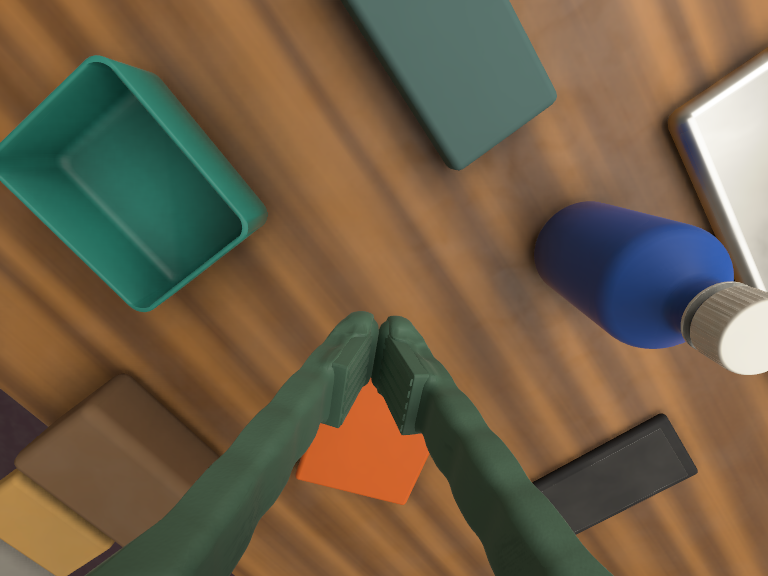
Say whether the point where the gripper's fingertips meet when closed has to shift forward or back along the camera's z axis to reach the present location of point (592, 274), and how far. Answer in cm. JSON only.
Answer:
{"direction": "forward", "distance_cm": 2.9}

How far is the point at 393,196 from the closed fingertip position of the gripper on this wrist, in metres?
0.13

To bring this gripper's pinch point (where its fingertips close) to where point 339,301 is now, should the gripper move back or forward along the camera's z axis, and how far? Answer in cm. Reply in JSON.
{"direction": "forward", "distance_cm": 11.6}

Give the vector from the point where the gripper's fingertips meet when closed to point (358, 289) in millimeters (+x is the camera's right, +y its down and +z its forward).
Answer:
(-14, -24, 113)

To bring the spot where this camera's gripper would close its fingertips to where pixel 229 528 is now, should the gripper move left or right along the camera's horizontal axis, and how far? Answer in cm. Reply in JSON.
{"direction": "left", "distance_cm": 2.7}

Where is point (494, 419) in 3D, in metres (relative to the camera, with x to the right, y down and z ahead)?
(0.091, 0.108, 0.329)

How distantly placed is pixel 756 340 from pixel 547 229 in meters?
0.13

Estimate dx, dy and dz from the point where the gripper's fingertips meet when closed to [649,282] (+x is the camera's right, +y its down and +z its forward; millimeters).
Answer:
(125, -28, 7)

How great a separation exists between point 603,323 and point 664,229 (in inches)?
2.06

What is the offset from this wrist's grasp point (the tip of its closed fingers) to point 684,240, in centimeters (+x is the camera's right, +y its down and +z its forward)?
(14.1, -4.7, 0.7)

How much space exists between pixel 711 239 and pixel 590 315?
0.06 metres

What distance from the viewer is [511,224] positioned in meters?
0.28

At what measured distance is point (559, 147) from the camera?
0.26 metres

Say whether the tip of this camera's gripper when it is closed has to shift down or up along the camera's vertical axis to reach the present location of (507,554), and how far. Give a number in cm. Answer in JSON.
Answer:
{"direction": "down", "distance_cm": 3.5}

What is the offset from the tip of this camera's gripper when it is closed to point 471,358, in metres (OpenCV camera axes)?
(0.072, 0.029, 0.134)

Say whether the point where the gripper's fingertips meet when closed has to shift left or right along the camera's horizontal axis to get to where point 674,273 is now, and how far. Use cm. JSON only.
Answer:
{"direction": "right", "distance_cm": 13.3}

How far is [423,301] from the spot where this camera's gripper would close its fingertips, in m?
0.12

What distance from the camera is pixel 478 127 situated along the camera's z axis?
227mm

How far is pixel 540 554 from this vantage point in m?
0.08

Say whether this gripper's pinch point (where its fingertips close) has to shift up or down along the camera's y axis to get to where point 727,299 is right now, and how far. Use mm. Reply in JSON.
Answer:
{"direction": "up", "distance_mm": 21}
